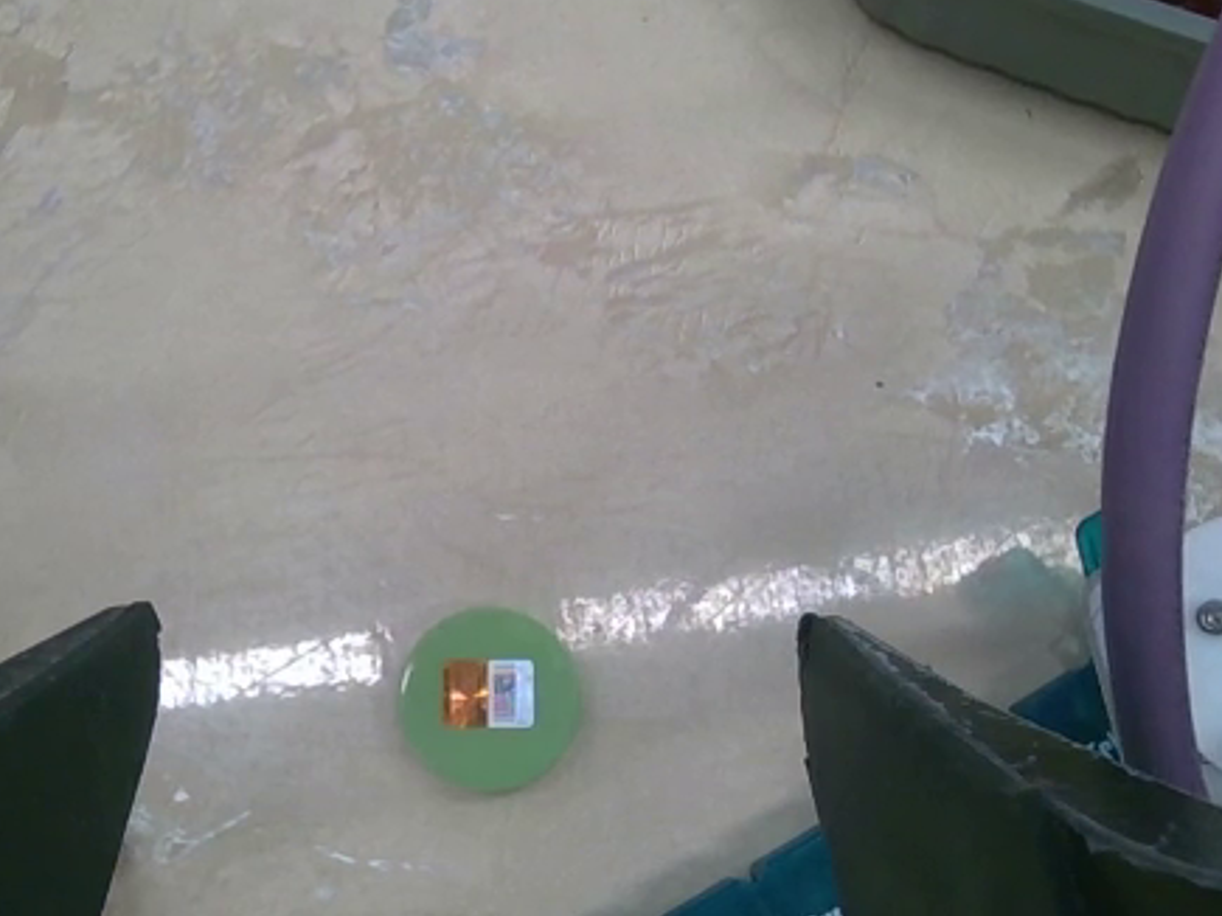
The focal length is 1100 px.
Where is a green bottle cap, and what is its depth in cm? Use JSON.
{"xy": [490, 695], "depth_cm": 29.4}
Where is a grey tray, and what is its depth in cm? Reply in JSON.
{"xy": [1082, 40], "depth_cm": 32.5}
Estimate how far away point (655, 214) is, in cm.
35.4
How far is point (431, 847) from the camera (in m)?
0.300
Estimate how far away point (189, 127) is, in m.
0.364
